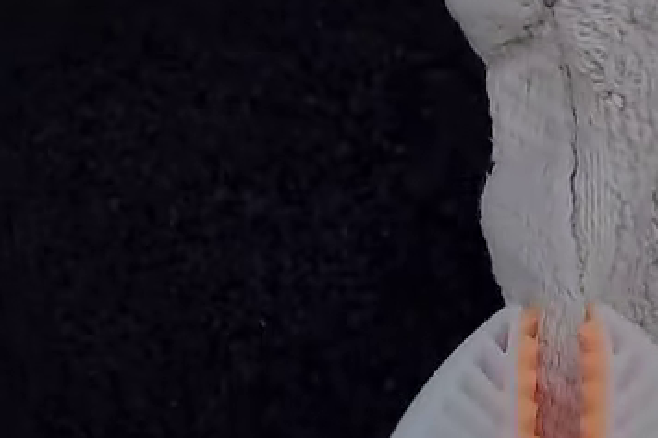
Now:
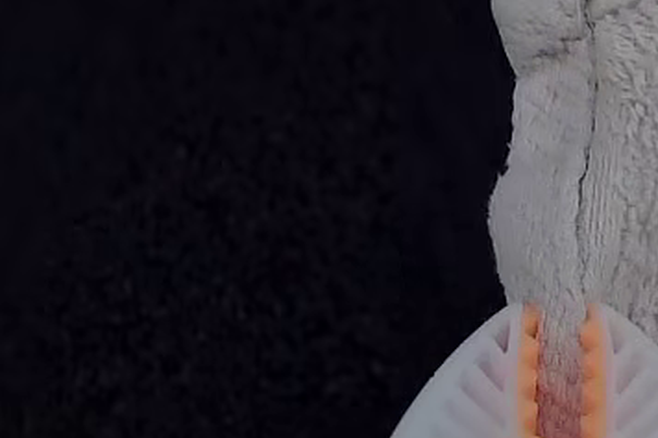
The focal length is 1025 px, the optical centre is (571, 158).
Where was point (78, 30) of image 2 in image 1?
out of view
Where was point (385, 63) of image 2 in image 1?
[267, 305]
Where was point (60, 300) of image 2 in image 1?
out of view
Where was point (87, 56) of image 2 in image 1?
out of view
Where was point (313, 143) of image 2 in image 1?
[181, 412]
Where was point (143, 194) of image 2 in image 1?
out of view
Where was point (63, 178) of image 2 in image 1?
out of view
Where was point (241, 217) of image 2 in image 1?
out of view
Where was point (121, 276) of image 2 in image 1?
out of view
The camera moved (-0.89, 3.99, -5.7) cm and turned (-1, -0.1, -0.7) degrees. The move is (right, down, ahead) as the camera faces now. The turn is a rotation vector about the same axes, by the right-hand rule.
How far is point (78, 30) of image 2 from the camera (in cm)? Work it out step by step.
Same point in image 1: out of view, so can't triangulate
Depth ≈ 20.7 cm
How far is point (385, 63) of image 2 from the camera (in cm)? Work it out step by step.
Same point in image 1: (267, 305)
Lens distortion: too large to triangulate
Depth ≈ 21.1 cm
